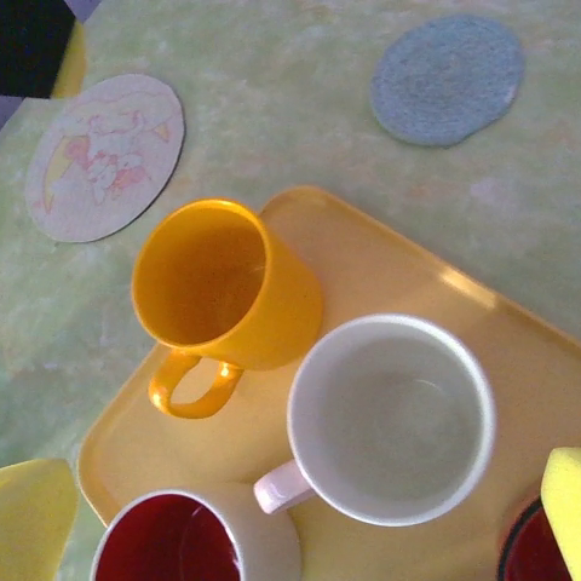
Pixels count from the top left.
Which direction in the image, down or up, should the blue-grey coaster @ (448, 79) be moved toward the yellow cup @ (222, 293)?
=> down
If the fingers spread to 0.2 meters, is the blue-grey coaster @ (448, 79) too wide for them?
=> no
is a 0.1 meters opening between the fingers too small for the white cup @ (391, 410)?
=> no
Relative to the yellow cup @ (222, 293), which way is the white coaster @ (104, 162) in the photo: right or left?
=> left
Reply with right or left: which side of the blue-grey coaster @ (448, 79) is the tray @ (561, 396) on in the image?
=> right
